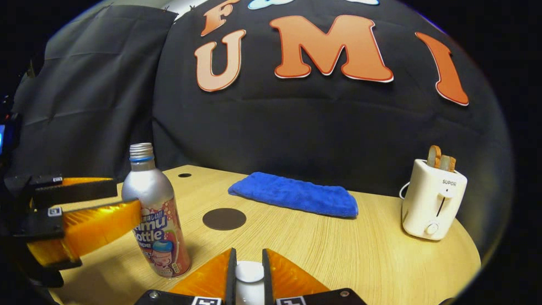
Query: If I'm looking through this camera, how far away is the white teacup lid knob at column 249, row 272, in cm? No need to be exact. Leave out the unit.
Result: 10
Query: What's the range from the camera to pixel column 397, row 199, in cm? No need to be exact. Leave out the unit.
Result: 44
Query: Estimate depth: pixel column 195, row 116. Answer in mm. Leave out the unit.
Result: 762
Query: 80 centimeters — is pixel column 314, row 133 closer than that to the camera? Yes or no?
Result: yes
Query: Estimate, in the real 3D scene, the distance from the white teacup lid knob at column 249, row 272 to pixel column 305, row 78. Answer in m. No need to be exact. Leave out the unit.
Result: 0.55
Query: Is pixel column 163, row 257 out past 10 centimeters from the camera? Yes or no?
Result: yes
